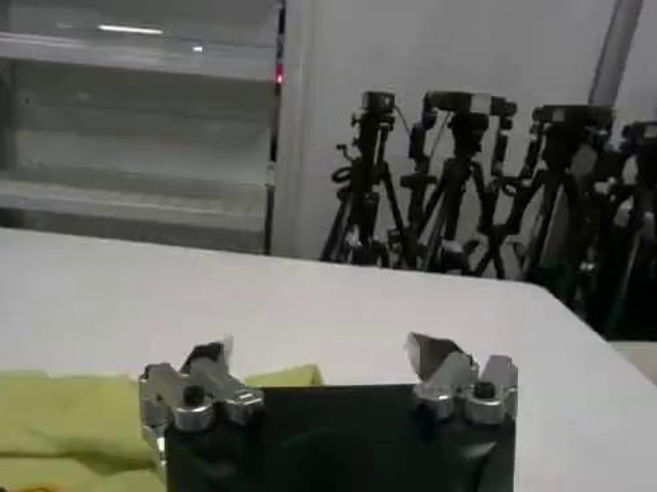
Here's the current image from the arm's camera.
From the camera, how far is point column 268, row 44 in m? Reply in plain English.

From the look of it, point column 268, row 44 is 1.38m from the camera.

Which is further into the scene, point column 650, row 345 or point column 291, row 177? Reply in plain English.

Out of point column 650, row 345 and point column 291, row 177, the one further from the camera is point column 291, row 177.

What's the distance to point column 80, row 137 from the camera position in m? Reply in plain English.

The distance from the camera to point column 80, row 137 comes out to 1.42m.

Range to point column 605, row 226 in m? Reply in plain English.

From the viewpoint of this photo, point column 605, row 226 is 1.25m away.

How far from the camera would you say point column 621, row 116 is in m? Reply in plain English.

In camera coordinates, point column 621, row 116 has a depth of 1.62m.

At what distance from the camera does point column 288, row 248 appear in m? Reply in plain English.

From the viewpoint of this photo, point column 288, row 248 is 1.61m away.

Estimate the true distance between point column 650, row 345 and point column 268, row 44. Use m. Reply in plain English.

Point column 650, row 345 and point column 268, row 44 are 1.25m apart.

